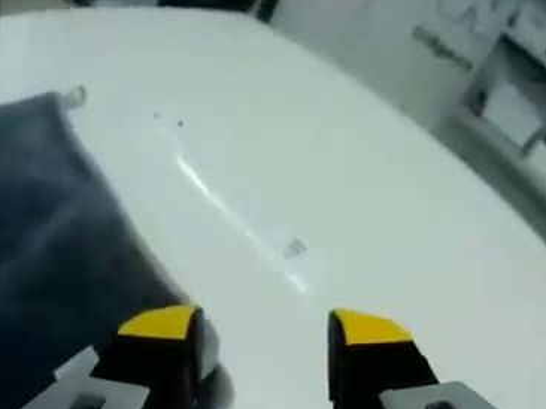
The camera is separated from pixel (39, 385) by 0.127 m.
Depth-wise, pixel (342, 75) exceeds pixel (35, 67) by 0.428 m.
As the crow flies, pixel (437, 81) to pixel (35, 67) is 2.394 m.
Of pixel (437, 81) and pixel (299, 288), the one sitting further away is pixel (437, 81).
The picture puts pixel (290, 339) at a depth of 0.229 m.
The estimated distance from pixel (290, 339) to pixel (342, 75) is 0.699 m.
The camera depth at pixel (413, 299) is 0.304 m.
